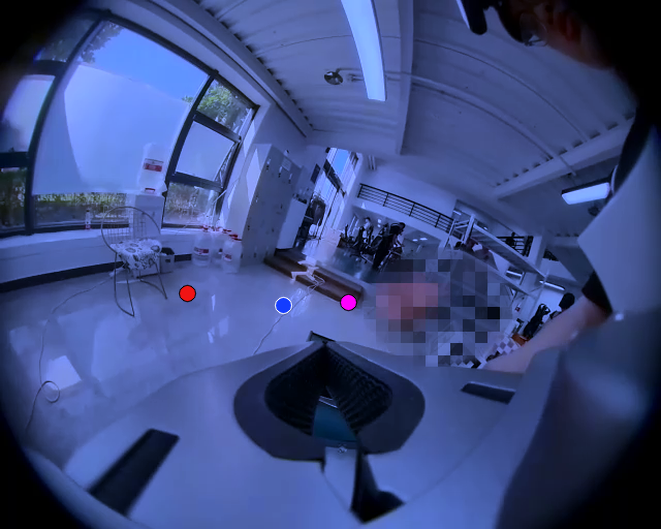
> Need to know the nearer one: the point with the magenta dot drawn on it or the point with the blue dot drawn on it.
Of the point with the magenta dot drawn on it and the point with the blue dot drawn on it, the camera is closer to the point with the blue dot drawn on it.
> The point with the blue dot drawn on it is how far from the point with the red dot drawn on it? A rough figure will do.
The segment joining the point with the red dot drawn on it and the point with the blue dot drawn on it has a length of 1.1 m.
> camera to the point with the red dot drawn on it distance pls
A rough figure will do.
The estimated depth of the point with the red dot drawn on it from the camera is 1.2 m.
